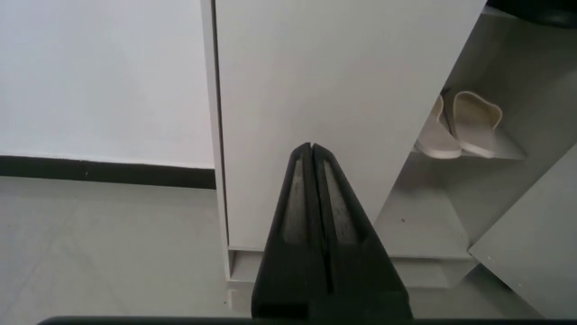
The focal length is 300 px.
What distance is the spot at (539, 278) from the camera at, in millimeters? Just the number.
492
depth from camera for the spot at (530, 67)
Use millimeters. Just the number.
500
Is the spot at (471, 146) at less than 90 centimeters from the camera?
Yep
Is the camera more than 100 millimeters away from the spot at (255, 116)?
Yep
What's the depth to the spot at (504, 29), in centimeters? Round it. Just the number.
55
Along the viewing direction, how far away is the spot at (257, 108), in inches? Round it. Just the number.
13
